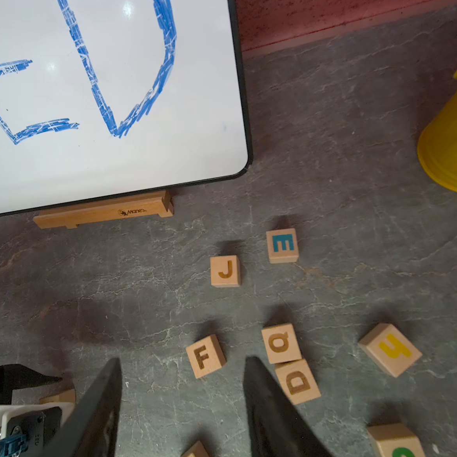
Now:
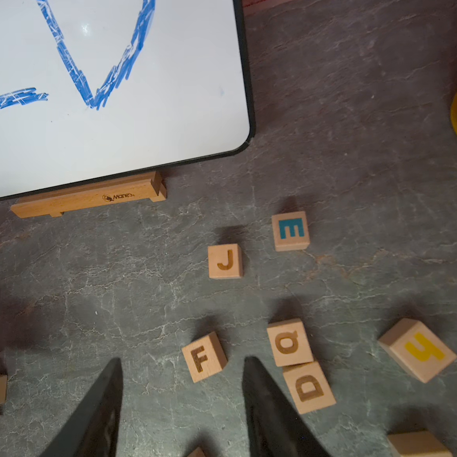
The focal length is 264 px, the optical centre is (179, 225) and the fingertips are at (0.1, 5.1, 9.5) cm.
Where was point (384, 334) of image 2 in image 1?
[363, 337]
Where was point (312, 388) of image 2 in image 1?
[300, 383]
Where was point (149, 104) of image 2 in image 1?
[164, 134]
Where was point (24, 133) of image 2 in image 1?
[53, 154]
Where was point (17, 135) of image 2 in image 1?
[47, 156]
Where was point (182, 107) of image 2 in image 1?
[191, 138]
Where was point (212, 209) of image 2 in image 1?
[214, 225]
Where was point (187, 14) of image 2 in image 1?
[200, 69]
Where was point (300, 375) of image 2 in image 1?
[289, 371]
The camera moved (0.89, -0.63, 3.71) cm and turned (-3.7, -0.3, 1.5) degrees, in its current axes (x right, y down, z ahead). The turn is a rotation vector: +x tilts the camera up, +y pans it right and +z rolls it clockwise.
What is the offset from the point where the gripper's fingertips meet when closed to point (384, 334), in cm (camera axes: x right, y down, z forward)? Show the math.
Same point in image 1: (363, 337)
Lens distortion: small
With the camera's turn undone = (363, 337) rotated by (3.7, 0.3, -1.5) degrees = (363, 313)
Shift in x = 363 - 384 = -21 px
Pixels from centre = 363 - 179 = 184 px
Depth = (focal length * move right - pixels from centre * move ahead) / shift = (264 * 0.89 - 184 * 3.71) / (-21) = (234.96 - 682.64) / (-21) = -447.68 / (-21) = 21.3 cm
Right of the camera ~ 16.5 cm
Down from the camera ~ 8.2 cm
From the fingertips = (right, down, depth) - fingertips = (16.5, 8.2, 21.3) - (0.1, 5.1, 9.5) = (16.4, 3.1, 11.8) cm
Is that point where the fingertips would close? no
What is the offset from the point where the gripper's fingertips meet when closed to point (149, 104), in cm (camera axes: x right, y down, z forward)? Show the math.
Same point in image 1: (164, 134)
Lens distortion: small
With the camera's turn undone = (164, 134) rotated by (3.7, 0.3, -1.5) degrees = (162, 115)
Shift in x = 162 - 149 = 13 px
Pixels from centre = 162 - 179 = -17 px
Depth = (focal length * move right - pixels from centre * move ahead) / shift = (264 * 0.89 - (-17) * 3.71) / 13 = (234.96 - (-63.07)) / 13 = 298.03 / 13 = 22.9 cm
Right of the camera ~ -2.6 cm
Down from the camera ~ -9.8 cm
From the fingertips = (right, down, depth) - fingertips = (-2.6, -9.8, 22.9) - (0.1, 5.1, 9.5) = (-2.7, -14.9, 13.4) cm
Is that point where the fingertips would close? no
